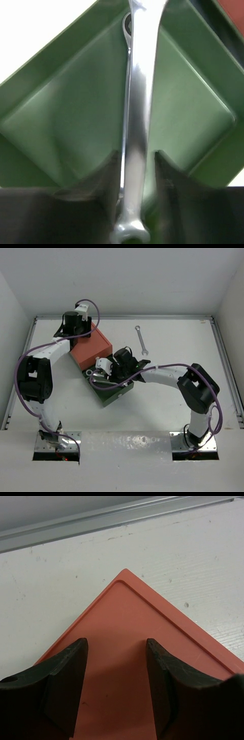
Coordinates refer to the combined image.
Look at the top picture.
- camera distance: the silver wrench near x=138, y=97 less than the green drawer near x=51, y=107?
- yes
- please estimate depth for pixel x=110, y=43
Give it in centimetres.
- About 20.3 centimetres.
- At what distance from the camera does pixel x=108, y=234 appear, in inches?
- Pixel x=108, y=234 sits about 3.0 inches away.
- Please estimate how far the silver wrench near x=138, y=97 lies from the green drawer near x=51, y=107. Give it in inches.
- roughly 4.9 inches
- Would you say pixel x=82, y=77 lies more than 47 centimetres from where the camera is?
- no
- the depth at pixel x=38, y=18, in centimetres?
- The depth is 19.7 centimetres.
